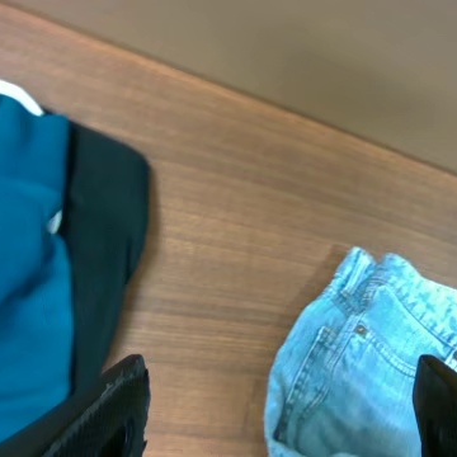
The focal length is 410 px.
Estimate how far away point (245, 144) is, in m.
0.426
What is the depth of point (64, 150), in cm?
33.2
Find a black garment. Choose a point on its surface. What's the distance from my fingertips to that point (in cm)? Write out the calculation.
Where the fingertips would meet: pixel (281, 375), depth ≈ 9.5 cm
Black garment: pixel (102, 229), depth ≈ 32.3 cm
Forward = object depth - fingertip depth = 32.3 - 9.5 = 22.8 cm
Right of the fingertips ≈ -14.3 cm
Down from the fingertips ≈ -3.4 cm
Straight-line distance = √(forward² + right² + down²) = √(22.8² + (-14.3)² + (-3.4)²) = 27.1 cm
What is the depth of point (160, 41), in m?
0.389
